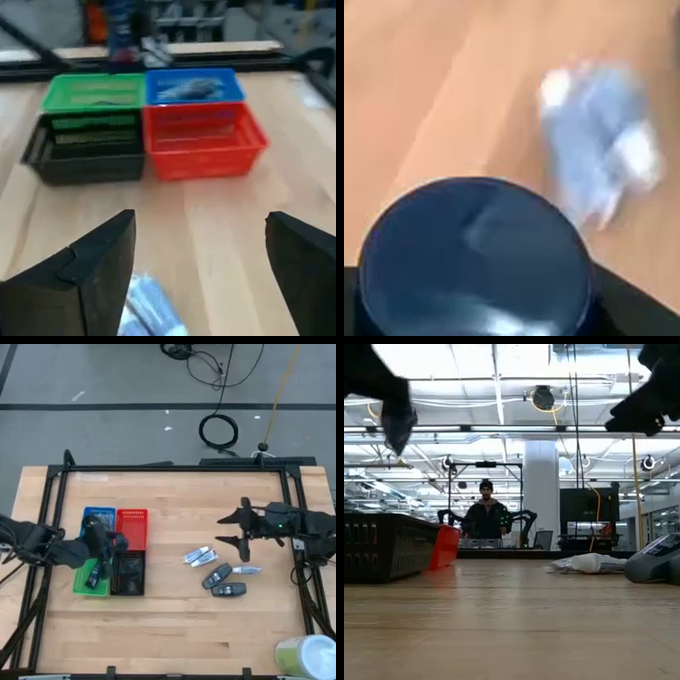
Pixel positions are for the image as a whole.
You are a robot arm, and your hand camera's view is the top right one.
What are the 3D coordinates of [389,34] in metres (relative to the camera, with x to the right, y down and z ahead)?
(-0.083, -0.090, 0.484)

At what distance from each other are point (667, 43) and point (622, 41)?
2.7 cm

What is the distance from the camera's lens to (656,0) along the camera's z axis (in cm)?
50.3

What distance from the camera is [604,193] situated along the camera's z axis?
15.04 inches

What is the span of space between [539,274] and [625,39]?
1.330 ft

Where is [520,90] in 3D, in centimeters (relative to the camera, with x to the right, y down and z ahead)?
(0.3, -4.7, 44.7)

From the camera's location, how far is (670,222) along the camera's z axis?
0.384 metres

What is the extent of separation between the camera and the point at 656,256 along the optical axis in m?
0.370

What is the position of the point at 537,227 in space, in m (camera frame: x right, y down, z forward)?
(0.003, 0.007, 0.093)

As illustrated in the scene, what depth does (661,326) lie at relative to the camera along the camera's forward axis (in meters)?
0.084

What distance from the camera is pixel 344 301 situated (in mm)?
86

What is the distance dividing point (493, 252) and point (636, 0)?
1.439 feet

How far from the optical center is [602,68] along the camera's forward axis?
0.442 metres

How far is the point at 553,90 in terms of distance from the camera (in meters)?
0.421

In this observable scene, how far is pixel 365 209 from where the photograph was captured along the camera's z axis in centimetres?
38.8
